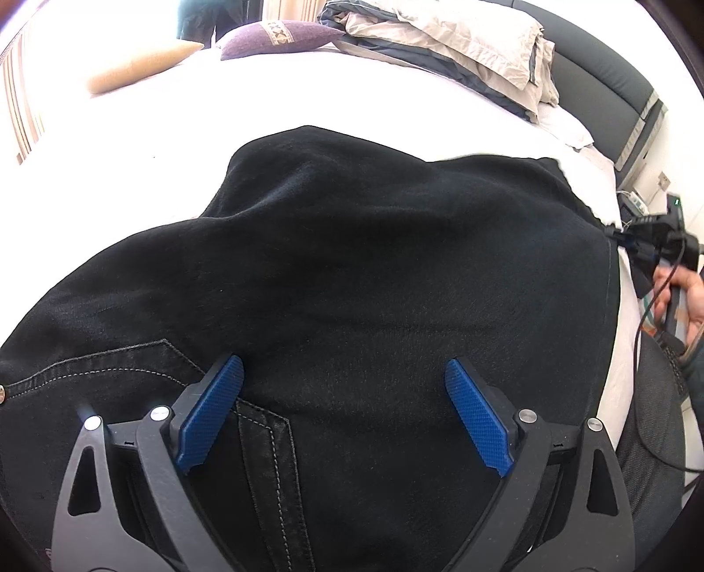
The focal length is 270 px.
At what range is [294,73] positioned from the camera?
40.8 cm

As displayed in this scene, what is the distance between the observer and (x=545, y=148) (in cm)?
49.0

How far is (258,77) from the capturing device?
0.376 metres

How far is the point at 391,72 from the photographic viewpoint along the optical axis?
0.547 m

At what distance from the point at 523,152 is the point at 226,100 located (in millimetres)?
519

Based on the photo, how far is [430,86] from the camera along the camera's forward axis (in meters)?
0.529

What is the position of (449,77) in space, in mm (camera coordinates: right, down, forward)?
(355, -728, 680)

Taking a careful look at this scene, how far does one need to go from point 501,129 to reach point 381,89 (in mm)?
276

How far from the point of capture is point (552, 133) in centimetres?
65.9

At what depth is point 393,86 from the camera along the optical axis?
0.447 meters

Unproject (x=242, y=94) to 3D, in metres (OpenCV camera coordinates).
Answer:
(-0.154, -0.287, 0.306)

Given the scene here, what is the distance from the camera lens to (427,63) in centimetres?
65.7

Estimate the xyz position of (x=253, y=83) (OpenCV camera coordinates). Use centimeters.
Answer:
(-16.0, -35.1, 34.8)

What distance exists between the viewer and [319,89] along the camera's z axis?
1.150ft
